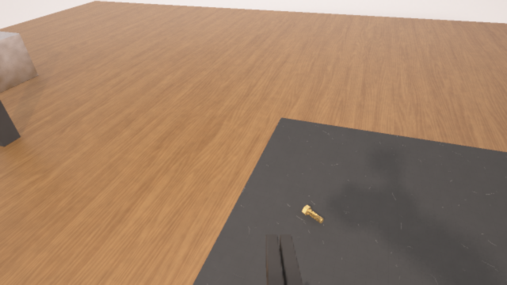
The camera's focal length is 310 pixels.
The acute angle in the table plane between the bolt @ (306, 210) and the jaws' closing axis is 48 deg.
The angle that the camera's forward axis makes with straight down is 54 deg.
